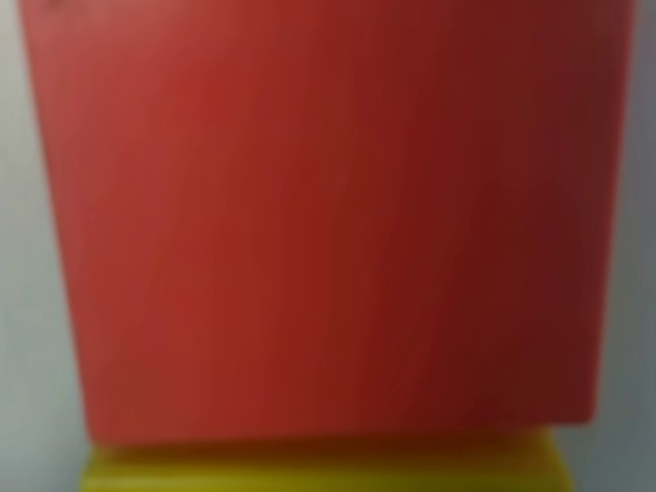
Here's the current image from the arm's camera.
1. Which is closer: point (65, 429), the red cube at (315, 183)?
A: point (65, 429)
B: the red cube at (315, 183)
B: the red cube at (315, 183)
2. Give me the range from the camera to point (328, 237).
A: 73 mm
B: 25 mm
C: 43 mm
A: 73 mm
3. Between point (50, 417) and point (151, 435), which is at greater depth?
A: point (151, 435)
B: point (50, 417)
B: point (50, 417)
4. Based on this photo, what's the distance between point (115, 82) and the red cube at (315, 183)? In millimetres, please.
18 mm.
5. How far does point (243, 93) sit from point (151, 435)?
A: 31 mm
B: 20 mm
A: 31 mm
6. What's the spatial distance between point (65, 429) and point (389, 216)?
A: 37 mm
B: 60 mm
B: 60 mm
